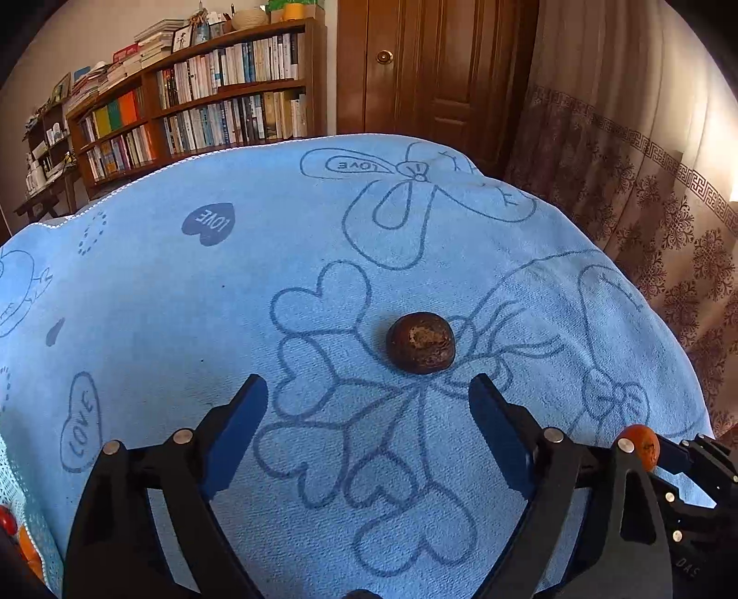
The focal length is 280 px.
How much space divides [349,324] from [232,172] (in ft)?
0.91

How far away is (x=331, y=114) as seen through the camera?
1076 millimetres

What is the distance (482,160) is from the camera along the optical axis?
1153 mm

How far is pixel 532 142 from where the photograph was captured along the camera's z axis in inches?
31.48

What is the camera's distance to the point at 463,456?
0.429 ft

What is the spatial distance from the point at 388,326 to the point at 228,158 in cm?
33.0

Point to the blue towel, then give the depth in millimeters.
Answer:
[194, 323], 176 millimeters

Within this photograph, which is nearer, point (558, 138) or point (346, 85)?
point (558, 138)

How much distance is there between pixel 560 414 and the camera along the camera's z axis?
0.14m

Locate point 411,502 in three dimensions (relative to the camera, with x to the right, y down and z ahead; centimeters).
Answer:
(2.2, 9.9, 11.4)

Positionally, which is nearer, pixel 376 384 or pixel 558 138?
pixel 376 384

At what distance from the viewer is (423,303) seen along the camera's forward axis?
199mm

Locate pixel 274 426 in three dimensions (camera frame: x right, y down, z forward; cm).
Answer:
(-5.0, 6.8, 13.8)

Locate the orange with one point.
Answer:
[639,440]

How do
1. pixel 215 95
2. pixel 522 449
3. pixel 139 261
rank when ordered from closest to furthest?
pixel 522 449, pixel 139 261, pixel 215 95

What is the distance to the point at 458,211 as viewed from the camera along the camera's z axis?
27.9cm

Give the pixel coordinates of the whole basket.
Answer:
(10, 479)

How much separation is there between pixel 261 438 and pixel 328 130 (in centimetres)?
131.1

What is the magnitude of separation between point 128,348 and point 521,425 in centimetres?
24.2

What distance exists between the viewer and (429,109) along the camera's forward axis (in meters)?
1.02
